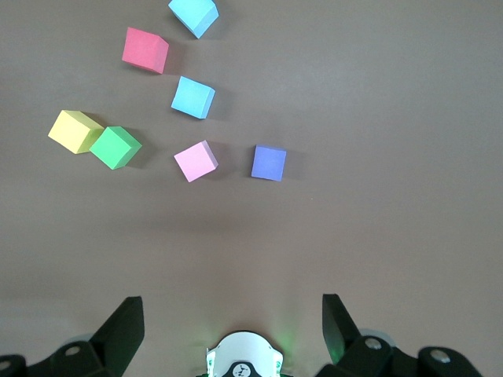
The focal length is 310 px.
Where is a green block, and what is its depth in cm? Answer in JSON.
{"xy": [115, 147], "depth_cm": 59.2}
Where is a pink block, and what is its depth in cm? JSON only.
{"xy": [145, 50], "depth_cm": 55.2}
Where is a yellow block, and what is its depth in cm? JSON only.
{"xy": [75, 131], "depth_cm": 58.5}
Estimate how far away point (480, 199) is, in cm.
66.0
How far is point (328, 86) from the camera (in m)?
0.617
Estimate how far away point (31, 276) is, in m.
0.722
